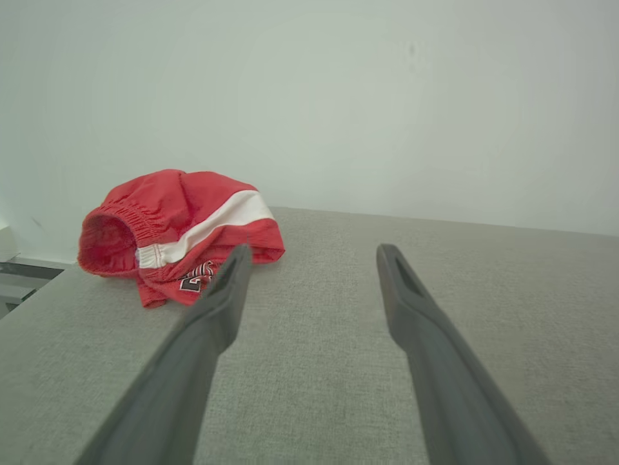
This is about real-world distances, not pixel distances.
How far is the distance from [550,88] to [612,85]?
106 millimetres

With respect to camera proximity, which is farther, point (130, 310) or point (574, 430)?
point (130, 310)

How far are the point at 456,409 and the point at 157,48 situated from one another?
72.4cm

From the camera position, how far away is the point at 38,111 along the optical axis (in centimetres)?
65.8

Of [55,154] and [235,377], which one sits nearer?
[235,377]

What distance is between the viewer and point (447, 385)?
0.064 metres

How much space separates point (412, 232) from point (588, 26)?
1.564 feet

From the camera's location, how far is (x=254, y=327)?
26.2cm

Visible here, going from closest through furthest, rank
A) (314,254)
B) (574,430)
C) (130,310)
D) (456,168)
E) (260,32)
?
(574,430) < (130,310) < (314,254) < (260,32) < (456,168)

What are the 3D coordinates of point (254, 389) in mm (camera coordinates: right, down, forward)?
(-39, 111, 214)

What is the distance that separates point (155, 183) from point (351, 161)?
0.424 m

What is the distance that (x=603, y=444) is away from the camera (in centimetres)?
18.2

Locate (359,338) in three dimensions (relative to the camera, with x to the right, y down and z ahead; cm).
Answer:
(4.2, 8.7, 25.3)

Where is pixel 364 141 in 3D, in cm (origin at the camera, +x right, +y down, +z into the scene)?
(10.8, -17.6, 61.6)

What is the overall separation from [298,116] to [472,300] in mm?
464

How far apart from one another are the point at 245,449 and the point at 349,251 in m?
0.234

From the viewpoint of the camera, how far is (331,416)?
200 millimetres

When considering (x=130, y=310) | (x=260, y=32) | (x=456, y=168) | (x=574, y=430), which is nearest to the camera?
(x=574, y=430)

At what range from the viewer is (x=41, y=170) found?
715mm

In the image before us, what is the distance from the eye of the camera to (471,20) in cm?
51.9

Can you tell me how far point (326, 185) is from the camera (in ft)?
2.161

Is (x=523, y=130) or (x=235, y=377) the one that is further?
(x=523, y=130)

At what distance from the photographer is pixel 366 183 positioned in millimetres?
648
